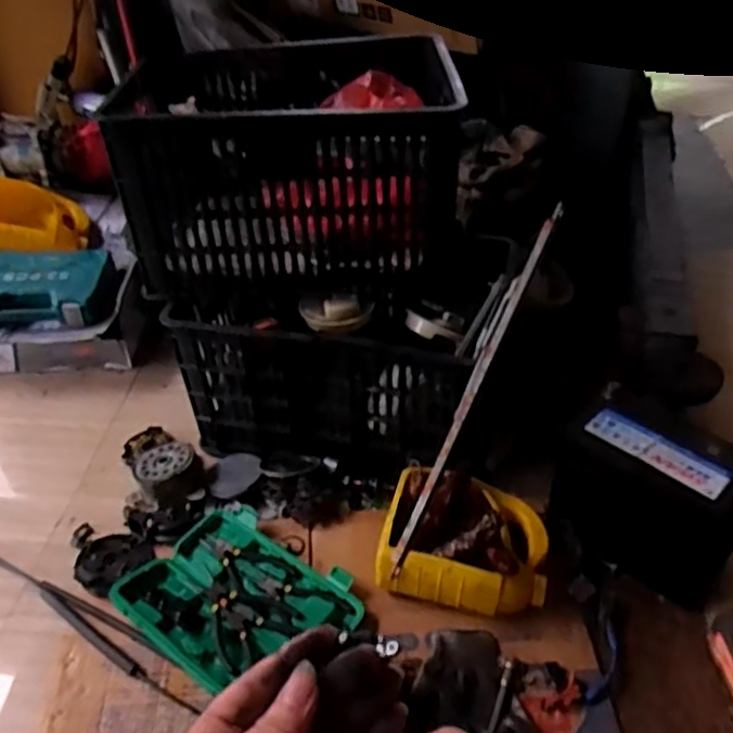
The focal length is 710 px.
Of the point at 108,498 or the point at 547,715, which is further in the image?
the point at 108,498

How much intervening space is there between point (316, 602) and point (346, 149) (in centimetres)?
62.3

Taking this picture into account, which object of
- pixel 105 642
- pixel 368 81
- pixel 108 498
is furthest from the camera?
pixel 108 498

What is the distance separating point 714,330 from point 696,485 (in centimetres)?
76.1

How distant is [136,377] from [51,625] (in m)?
0.557

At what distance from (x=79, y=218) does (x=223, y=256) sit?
70.2 centimetres

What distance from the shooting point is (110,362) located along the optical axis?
1471mm

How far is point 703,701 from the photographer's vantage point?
2.888ft

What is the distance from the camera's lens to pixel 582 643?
933 mm

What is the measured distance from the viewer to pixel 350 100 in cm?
113.4

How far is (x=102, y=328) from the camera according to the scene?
137.3 cm

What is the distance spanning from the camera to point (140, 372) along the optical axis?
1.458 m

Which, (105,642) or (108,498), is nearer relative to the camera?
(105,642)

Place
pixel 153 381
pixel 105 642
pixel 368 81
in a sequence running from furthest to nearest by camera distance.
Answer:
pixel 153 381, pixel 368 81, pixel 105 642

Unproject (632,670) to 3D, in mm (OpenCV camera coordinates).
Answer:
(339, 387, 908)

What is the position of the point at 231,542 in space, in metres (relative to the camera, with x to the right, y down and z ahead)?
(-0.201, 0.263, 1.064)

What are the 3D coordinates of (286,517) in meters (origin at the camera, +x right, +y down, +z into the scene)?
(-0.124, 0.236, 1.112)

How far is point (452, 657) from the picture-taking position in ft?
2.992

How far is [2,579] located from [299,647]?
0.914m

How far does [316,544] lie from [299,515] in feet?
0.169

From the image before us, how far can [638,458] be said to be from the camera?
921mm

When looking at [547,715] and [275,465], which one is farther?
[275,465]

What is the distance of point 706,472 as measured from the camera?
88.8 centimetres
